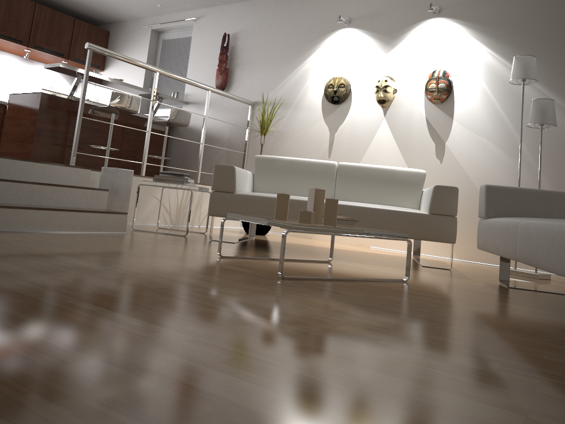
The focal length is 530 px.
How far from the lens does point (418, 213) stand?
12.2 ft

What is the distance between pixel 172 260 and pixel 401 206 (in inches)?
88.8

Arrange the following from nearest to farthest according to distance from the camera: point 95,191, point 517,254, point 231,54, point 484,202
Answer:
point 517,254
point 484,202
point 95,191
point 231,54

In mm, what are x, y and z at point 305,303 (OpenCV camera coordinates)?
(79, 314, 1913)

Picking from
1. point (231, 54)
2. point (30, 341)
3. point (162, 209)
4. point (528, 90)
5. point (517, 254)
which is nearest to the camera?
point (30, 341)

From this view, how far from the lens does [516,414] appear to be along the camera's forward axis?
105 cm

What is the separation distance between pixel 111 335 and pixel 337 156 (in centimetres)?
445

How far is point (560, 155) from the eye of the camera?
172 inches

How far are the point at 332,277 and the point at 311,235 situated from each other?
9.95 ft

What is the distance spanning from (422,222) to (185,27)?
15.8ft

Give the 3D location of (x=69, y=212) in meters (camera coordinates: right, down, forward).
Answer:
(-1.39, 0.00, 3.45)

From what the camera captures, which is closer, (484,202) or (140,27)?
(484,202)

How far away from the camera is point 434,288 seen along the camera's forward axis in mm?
2709

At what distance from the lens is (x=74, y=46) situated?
7.31 m

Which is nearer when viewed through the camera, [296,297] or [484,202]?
[296,297]

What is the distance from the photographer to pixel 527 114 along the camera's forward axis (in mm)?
4500

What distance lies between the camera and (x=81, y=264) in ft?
7.28

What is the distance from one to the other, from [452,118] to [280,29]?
2342 millimetres

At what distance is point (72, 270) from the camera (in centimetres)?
205

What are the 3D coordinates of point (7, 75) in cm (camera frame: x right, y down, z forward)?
(-391, -192, 721)

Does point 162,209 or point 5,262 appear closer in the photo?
point 5,262

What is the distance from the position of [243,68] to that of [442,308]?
4783mm

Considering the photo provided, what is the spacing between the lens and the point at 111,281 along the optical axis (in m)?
1.92
